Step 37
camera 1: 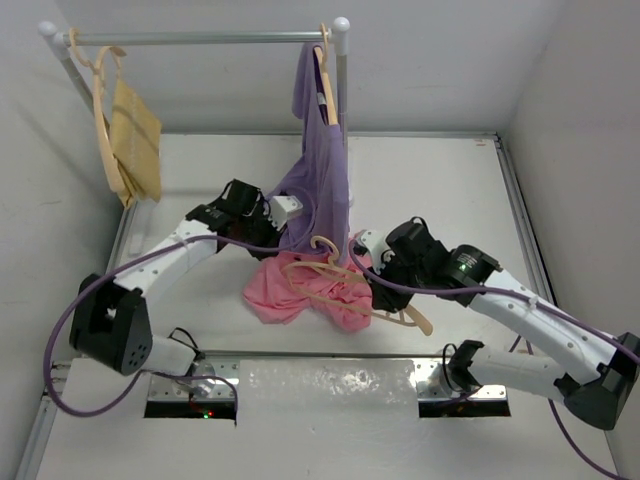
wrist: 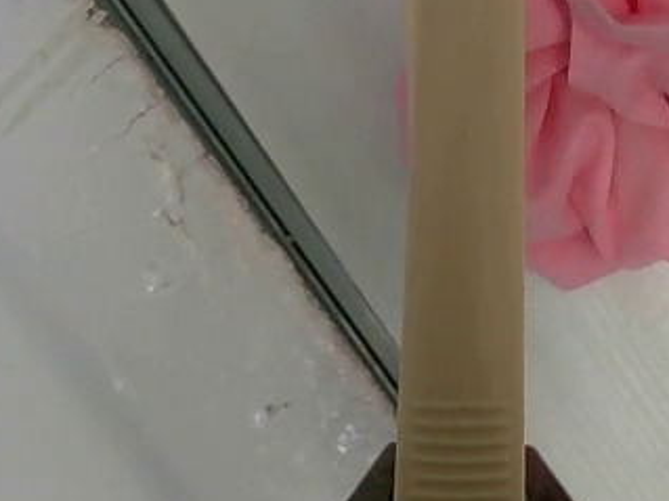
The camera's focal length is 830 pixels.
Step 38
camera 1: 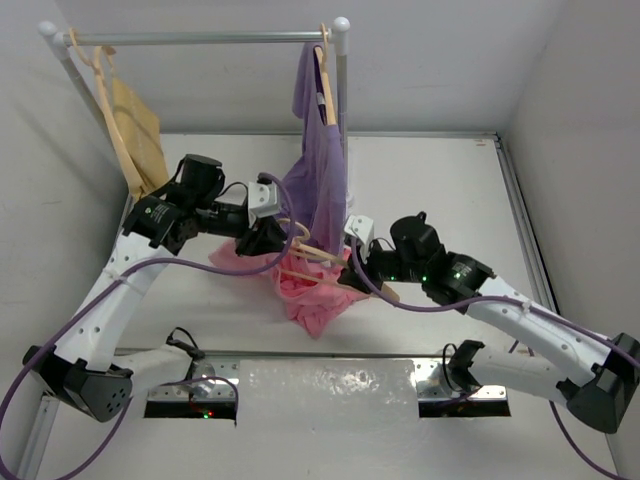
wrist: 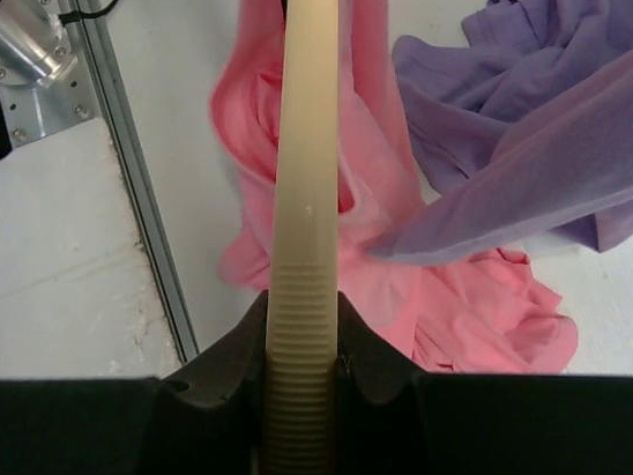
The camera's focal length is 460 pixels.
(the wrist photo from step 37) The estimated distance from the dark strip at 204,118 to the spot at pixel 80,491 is 17.4 cm.
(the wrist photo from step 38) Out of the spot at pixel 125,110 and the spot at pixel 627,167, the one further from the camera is the spot at pixel 125,110.
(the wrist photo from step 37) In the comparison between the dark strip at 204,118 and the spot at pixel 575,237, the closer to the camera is the spot at pixel 575,237.
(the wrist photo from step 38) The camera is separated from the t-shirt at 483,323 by 33.7 cm.
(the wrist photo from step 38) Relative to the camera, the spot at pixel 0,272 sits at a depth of 38.5 cm.
